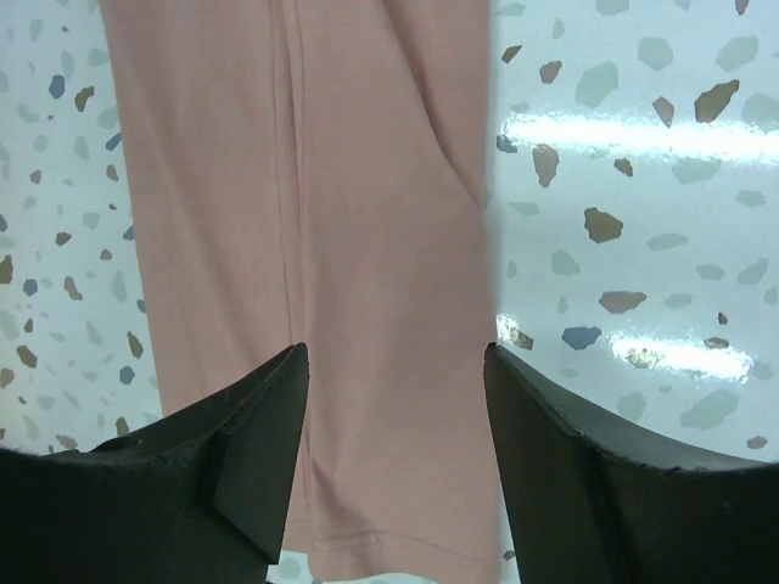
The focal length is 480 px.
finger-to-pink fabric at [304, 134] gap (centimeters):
17
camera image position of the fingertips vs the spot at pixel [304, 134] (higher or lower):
lower
